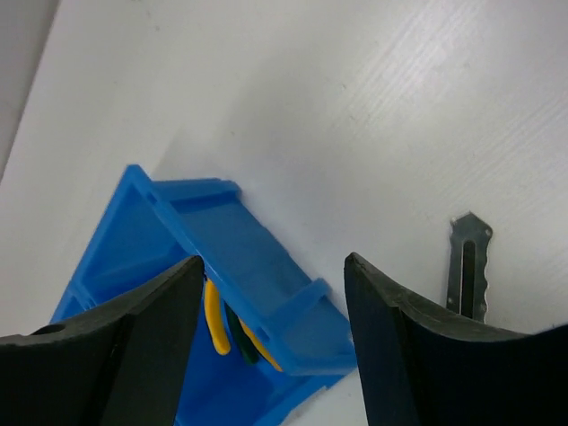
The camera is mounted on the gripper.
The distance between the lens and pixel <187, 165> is 0.40 meters.
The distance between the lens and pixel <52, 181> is 0.53 meters.
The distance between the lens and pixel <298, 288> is 0.32 meters.
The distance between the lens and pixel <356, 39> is 0.29 meters.
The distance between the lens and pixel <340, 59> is 0.30 meters.
